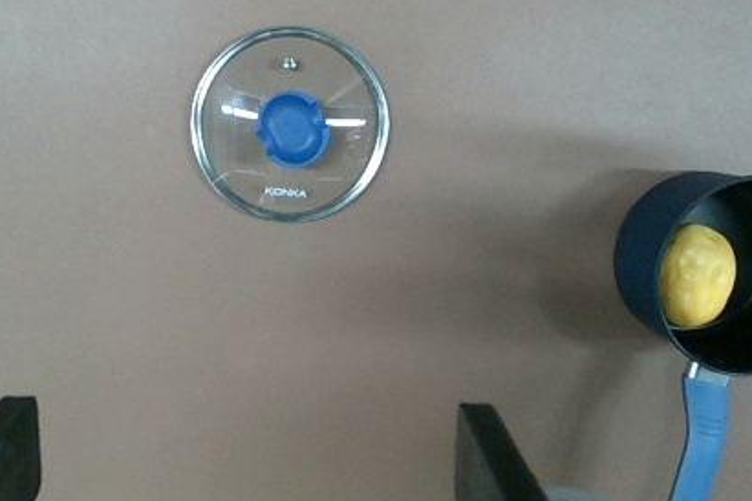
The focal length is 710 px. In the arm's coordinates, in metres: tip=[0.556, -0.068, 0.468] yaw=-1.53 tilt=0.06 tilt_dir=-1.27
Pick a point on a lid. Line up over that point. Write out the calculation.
Lid: at (293, 123)
Where the gripper would land: (254, 207)
Offset right in the picture ≈ 0.034 m
Offset up in the picture ≈ 0.074 m
Picture right, in the arm's axes = (cos(yaw), sin(yaw)) = (cos(-1.53), sin(-1.53)) = (0.041, -0.999)
Picture up, in the arm's axes = (-sin(yaw), cos(yaw)) = (0.999, 0.041)
Move = offset right × picture right + offset up × picture up = 0.034 × (0.041, -0.999) + 0.074 × (0.999, 0.041) = (0.075, -0.031) m
Goal = tip + move = (0.556, -0.068) + (0.075, -0.031) = (0.631, -0.099) m
Length of the move = √(0.075² + (-0.031)²) = 0.081 m
Already lined up (within 0.02 m)? 0.081 ≥ 0.02, so no
